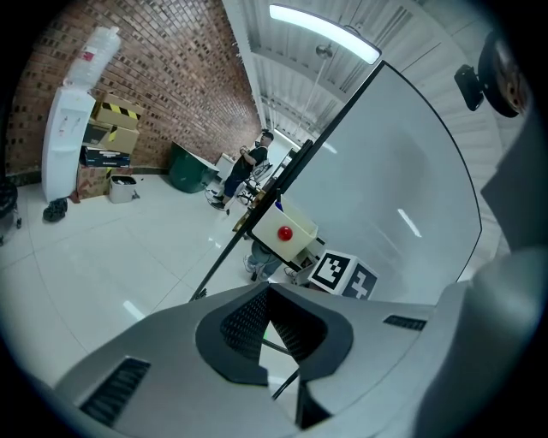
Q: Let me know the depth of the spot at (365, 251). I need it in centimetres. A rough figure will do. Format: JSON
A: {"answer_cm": 35}
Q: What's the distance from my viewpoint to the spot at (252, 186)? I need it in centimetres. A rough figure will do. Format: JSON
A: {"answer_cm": 390}
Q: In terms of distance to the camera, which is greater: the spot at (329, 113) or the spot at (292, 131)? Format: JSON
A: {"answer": "spot at (292, 131)"}
